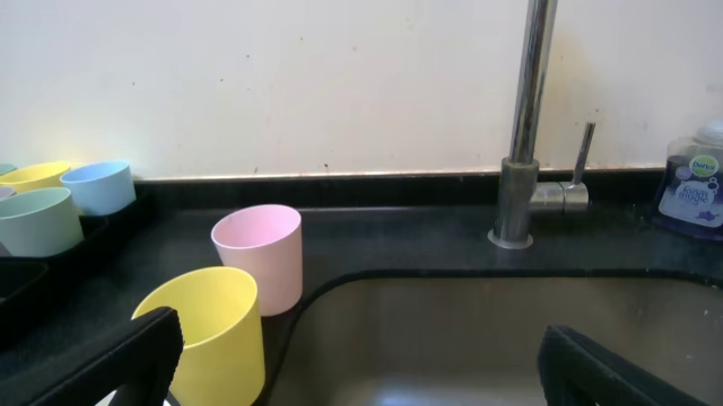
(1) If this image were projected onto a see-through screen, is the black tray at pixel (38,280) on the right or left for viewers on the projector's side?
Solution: left
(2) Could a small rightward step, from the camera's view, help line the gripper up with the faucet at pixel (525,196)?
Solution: yes
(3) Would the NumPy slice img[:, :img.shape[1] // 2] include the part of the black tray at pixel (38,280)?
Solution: yes
